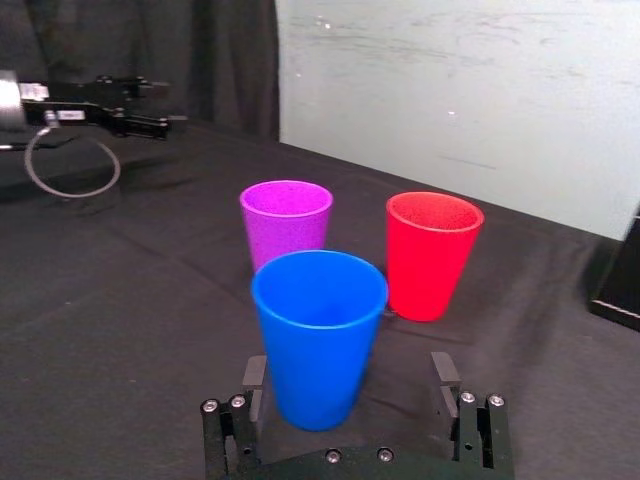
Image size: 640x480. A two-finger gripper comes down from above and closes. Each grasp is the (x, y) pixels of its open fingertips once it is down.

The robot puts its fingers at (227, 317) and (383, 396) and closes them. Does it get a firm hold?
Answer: Yes

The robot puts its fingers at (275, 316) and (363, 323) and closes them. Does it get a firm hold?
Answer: No

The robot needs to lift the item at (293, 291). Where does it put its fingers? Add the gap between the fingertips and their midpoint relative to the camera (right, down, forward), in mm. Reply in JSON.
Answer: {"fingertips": [[234, 324], [400, 334]], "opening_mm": 85, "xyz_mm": [-3, 43, 202]}

